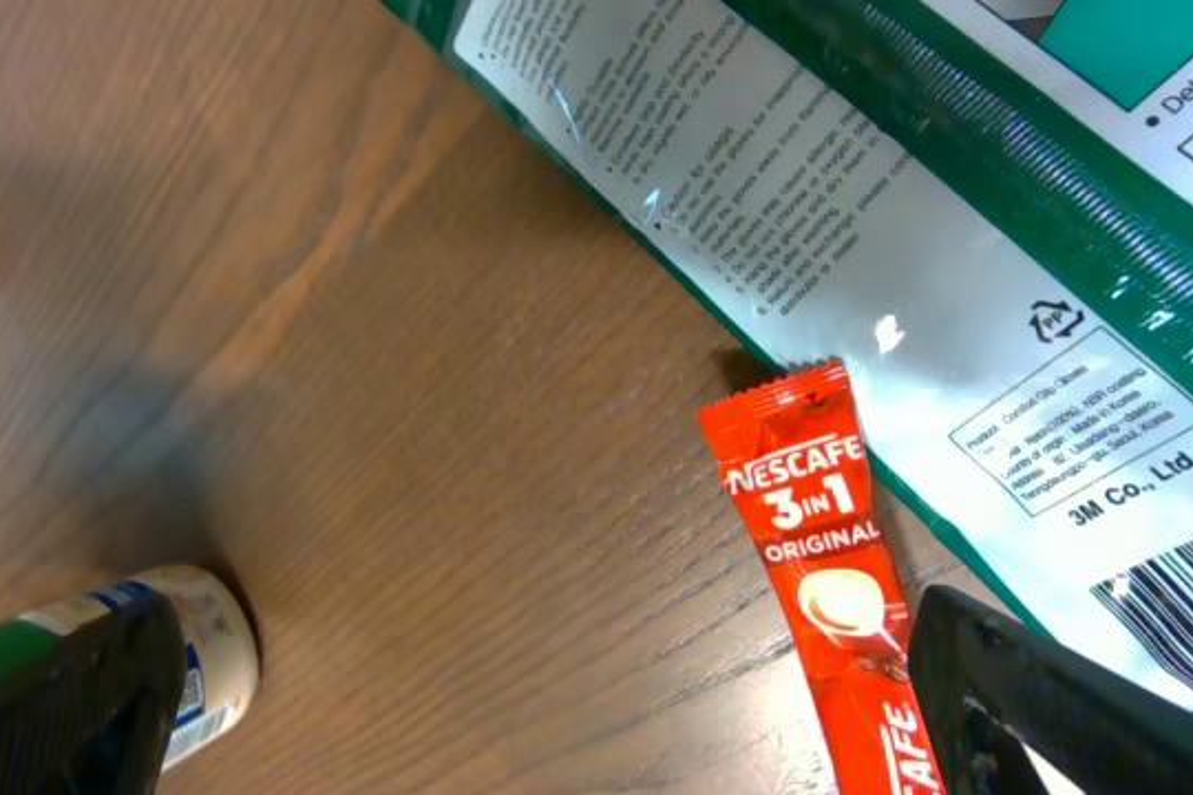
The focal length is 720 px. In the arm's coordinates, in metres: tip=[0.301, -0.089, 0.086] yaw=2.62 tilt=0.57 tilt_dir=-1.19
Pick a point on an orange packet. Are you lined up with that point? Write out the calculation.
Orange packet: at (785, 429)
Where the gripper would land: (710, 502)
Gap right in the picture ~ 0.020 m
Gap up in the picture ~ 0.022 m
Picture right, in the arm's axes = (cos(yaw), sin(yaw)) = (cos(2.62), sin(2.62)) = (-0.867, 0.498)
Picture up, in the arm's axes = (-sin(yaw), cos(yaw)) = (-0.498, -0.867)
Move = gap right * picture right + gap up * picture up = 0.020 * (-0.867, 0.498) + 0.022 * (-0.498, -0.867) = (-0.028, -0.009) m
New position = tip + move = (0.301, -0.089) + (-0.028, -0.009) = (0.273, -0.098) m
Distance to move = sqrt((-0.028)**2 + (-0.009)**2) = 0.029 m
Lined up (within 0.02 m)? 0.029 >= 0.02, so no
